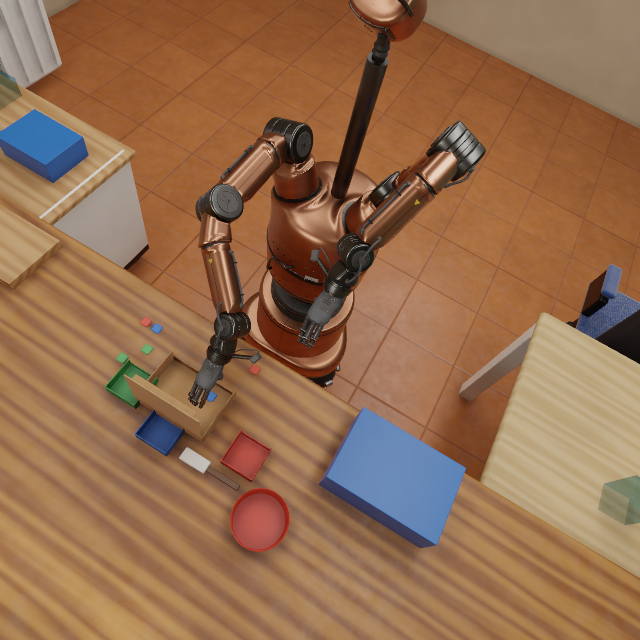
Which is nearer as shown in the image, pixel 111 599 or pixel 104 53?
pixel 111 599

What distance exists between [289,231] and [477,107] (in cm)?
279.6

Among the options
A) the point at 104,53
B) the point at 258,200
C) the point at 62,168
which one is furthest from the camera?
the point at 104,53

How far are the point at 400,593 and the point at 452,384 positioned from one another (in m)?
1.34

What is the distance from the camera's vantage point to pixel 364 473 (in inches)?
49.15

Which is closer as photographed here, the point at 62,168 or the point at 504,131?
the point at 62,168

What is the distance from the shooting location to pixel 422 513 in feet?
4.02

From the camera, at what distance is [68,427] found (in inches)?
50.80

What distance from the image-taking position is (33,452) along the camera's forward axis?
1247mm

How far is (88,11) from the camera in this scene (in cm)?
332.3

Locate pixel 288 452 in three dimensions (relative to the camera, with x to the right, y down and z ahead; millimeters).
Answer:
(-89, 374, 1360)

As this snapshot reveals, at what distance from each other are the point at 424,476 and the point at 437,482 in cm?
3.7

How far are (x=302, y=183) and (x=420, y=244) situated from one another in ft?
5.15

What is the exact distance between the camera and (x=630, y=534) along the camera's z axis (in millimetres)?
1460

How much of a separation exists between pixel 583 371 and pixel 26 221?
1.94m

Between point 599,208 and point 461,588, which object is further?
point 599,208

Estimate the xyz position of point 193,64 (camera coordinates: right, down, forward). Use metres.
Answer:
(-0.853, -1.723, 3.251)

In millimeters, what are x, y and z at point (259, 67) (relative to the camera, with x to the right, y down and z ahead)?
(-421, -1758, 3355)

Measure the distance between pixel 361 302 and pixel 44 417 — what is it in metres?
1.64

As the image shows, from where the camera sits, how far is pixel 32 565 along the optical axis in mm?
1133

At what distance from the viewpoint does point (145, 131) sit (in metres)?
2.89

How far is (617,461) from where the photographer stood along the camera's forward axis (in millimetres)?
1568

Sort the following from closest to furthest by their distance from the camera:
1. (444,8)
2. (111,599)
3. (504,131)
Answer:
(111,599)
(504,131)
(444,8)
